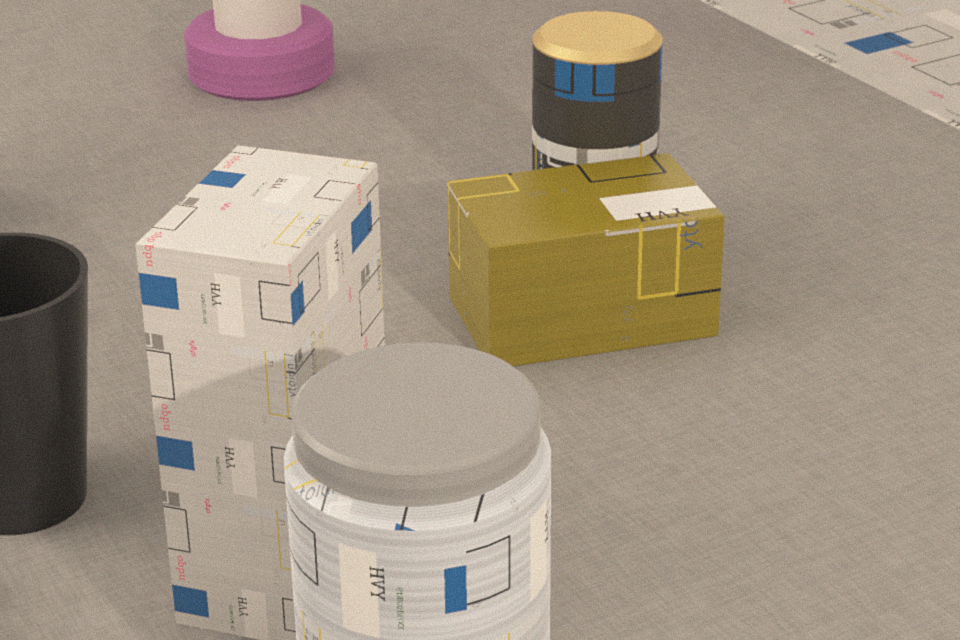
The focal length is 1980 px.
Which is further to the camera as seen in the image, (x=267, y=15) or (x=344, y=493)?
(x=267, y=15)

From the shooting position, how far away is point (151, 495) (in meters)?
0.859

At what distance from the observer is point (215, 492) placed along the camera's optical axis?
741 millimetres

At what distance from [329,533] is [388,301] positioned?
402 mm

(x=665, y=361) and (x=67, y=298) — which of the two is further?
(x=665, y=361)

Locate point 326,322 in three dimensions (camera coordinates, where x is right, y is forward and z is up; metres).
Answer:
(-0.056, 0.727, -0.001)

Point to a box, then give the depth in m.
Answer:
(584, 259), 0.934 m

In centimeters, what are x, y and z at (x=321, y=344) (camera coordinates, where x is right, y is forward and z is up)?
(-5.8, 72.5, -0.9)

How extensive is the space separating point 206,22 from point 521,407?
0.702m

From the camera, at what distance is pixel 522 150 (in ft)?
3.852

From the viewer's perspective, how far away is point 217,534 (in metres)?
0.751

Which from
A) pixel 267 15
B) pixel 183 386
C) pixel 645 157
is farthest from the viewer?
pixel 267 15

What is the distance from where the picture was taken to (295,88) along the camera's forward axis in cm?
124.5

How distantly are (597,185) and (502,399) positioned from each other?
0.356m

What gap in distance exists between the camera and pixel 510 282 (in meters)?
0.929

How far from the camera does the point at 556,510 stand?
2.775 feet

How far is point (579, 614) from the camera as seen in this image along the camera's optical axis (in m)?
0.783

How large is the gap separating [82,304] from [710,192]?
0.434 metres
